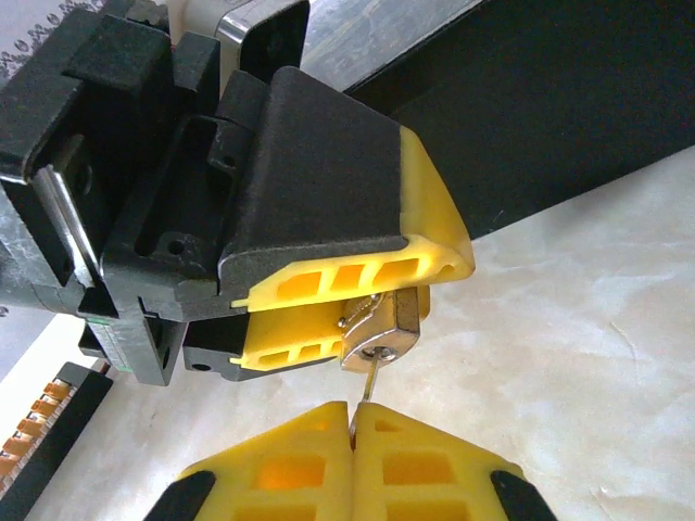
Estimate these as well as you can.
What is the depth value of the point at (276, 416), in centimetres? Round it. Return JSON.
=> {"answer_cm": 19}
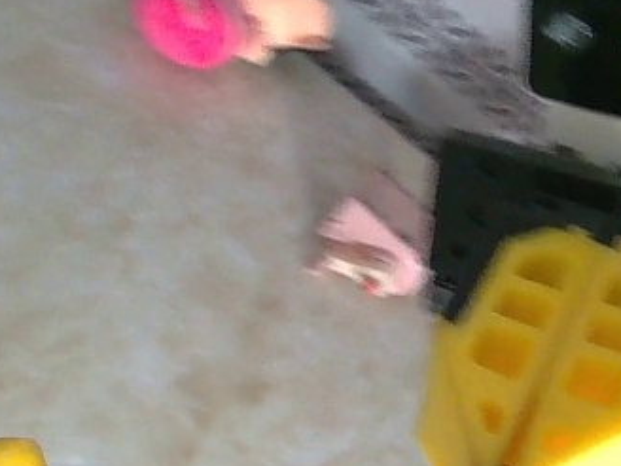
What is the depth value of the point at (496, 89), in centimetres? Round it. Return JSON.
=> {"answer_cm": 75}
